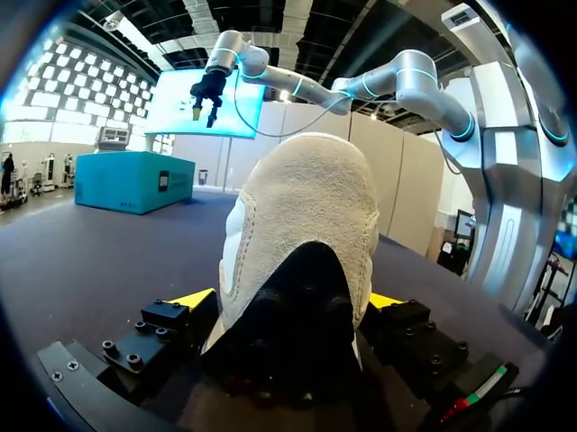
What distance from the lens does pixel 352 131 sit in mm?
2029

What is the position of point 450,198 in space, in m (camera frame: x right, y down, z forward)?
(2.431, -0.326, 2.054)

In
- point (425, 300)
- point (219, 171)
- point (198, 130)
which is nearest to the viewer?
point (425, 300)

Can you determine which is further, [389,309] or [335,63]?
[335,63]

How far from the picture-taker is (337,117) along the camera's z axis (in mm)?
2010

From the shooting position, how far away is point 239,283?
73mm

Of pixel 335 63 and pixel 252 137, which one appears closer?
pixel 252 137

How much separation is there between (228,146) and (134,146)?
354.8 centimetres

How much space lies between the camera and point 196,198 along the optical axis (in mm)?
670

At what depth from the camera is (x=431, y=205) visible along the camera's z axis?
7.232 ft

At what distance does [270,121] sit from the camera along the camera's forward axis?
2.106 metres

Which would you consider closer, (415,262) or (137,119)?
(415,262)

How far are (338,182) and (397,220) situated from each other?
8.672 feet

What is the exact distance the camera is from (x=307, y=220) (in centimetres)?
7.3

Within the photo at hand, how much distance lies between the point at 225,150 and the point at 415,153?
2.493 metres

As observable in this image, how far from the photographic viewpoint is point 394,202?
2.218m

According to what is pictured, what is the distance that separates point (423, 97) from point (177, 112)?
5.550 ft

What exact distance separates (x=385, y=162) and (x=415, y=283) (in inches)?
91.05

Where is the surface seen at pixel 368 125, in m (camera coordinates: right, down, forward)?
(1.009, -1.179, 2.007)

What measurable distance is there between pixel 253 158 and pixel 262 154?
0.395 ft

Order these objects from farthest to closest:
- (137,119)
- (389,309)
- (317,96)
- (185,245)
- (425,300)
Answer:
(137,119), (317,96), (185,245), (425,300), (389,309)

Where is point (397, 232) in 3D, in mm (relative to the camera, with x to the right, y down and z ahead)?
(1514, 170, 2314)

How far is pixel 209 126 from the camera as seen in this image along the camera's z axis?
1.789ft
